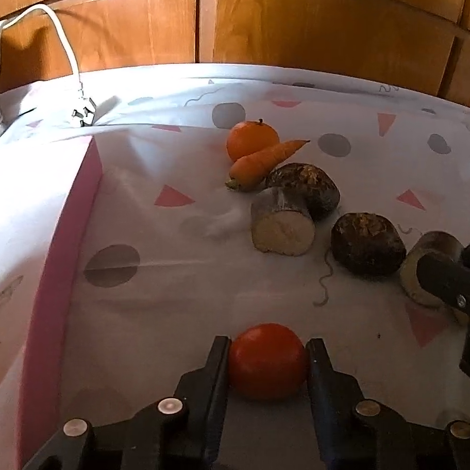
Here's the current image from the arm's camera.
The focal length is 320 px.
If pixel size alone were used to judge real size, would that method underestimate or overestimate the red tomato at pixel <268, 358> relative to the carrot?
Overestimate
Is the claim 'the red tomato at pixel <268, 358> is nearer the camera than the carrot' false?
No
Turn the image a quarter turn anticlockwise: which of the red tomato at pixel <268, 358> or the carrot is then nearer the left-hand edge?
The carrot
